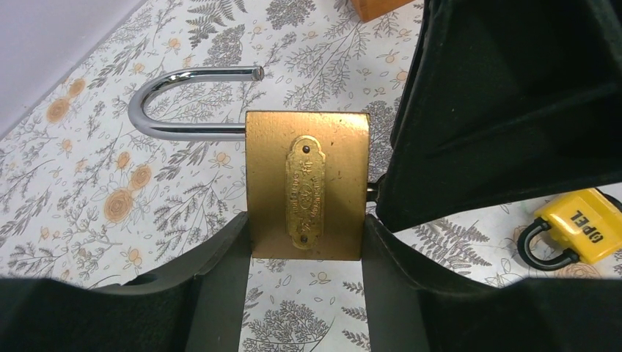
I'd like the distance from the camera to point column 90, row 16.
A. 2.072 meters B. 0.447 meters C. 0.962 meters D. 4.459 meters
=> B
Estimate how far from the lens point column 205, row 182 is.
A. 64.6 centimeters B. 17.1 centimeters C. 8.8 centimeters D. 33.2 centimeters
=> D
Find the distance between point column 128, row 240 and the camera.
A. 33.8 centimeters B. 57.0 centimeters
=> A
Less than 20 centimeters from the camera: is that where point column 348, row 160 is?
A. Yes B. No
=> A
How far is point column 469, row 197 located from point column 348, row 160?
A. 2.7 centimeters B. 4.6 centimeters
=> B
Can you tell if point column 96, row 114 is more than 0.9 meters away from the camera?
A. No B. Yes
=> A
